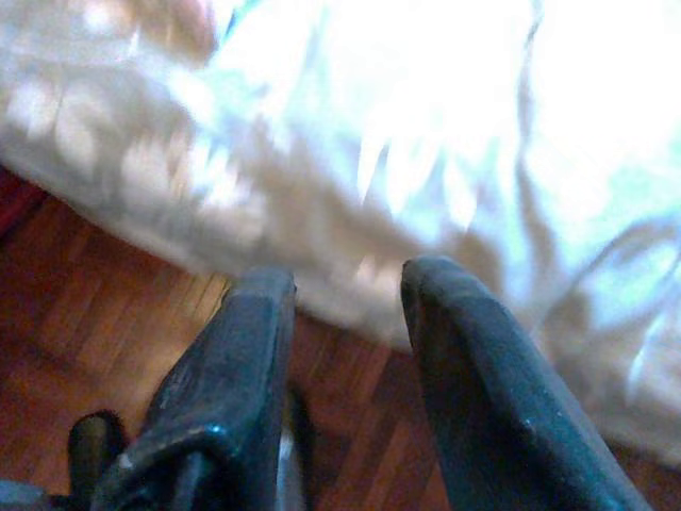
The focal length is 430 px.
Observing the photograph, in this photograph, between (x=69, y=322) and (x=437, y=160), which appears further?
(x=69, y=322)

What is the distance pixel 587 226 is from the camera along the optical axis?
0.238m

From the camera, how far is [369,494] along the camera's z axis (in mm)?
644

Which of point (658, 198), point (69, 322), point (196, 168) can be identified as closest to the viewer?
point (658, 198)

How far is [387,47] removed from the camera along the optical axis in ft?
0.831

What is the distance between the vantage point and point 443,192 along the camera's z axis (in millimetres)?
247

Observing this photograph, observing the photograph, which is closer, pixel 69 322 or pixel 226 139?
pixel 226 139

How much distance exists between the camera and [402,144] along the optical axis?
24.9 centimetres

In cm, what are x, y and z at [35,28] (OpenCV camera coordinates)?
(-18.7, -14.1, 26.8)

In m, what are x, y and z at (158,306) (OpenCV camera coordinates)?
(-0.280, 0.086, 0.676)

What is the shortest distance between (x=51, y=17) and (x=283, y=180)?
174 millimetres

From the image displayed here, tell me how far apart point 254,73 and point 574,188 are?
0.199 metres

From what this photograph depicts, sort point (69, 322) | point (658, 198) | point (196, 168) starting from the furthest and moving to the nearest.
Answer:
point (69, 322), point (196, 168), point (658, 198)

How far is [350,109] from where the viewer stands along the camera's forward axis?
9.89 inches

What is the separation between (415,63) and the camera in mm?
252

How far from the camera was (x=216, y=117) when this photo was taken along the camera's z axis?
266mm

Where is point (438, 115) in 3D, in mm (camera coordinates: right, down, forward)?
(61, -80, 248)

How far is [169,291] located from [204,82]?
485 millimetres

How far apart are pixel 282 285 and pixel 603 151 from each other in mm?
240

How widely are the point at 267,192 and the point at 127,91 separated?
11.0 cm

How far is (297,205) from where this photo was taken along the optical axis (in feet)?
0.895

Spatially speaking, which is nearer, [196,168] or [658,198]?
[658,198]

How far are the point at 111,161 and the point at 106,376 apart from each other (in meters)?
0.493
